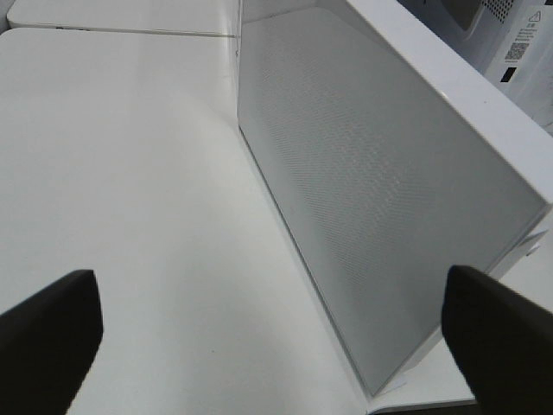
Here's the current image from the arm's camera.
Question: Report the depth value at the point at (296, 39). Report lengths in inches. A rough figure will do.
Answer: Roughly 13 inches from the viewpoint.

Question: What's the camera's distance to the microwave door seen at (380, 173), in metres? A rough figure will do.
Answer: Looks like 0.26 metres.

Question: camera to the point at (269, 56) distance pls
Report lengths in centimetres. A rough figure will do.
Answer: Roughly 39 centimetres from the viewpoint.

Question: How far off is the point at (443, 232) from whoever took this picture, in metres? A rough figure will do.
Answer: The camera is 0.21 metres from the point at (443, 232).

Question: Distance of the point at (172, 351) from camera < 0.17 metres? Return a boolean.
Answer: false

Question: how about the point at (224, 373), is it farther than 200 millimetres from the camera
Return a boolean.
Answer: true

